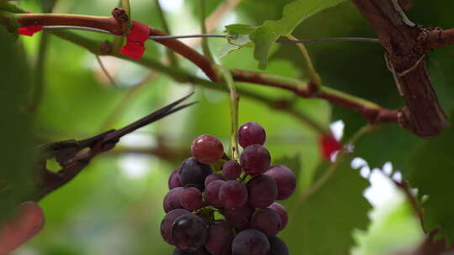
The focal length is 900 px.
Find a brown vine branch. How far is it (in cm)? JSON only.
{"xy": [208, 65], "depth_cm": 55.5}
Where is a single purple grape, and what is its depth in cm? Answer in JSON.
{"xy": [189, 232], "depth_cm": 43.9}
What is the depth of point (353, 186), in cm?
65.0
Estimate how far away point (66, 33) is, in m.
0.555
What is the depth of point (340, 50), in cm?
63.3
